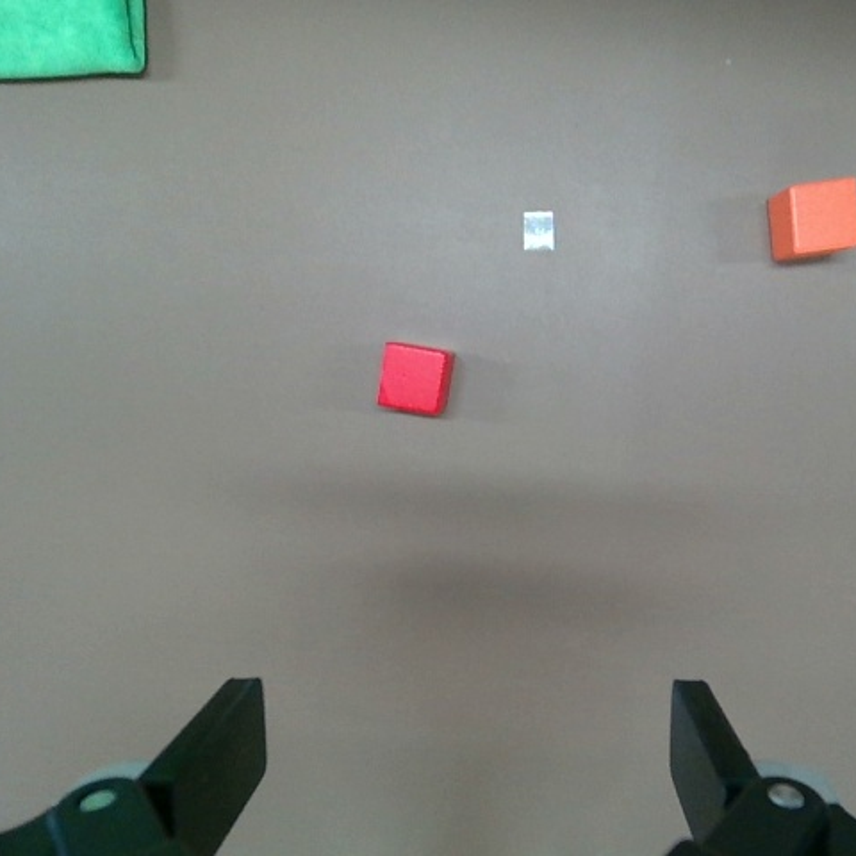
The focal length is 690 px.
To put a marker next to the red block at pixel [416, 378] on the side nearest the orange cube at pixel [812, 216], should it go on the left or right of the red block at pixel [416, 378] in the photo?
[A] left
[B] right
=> B
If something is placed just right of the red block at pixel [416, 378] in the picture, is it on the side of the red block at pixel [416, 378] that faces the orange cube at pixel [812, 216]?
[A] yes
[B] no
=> A
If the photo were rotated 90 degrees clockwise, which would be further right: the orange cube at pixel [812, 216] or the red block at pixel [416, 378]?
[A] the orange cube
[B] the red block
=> A
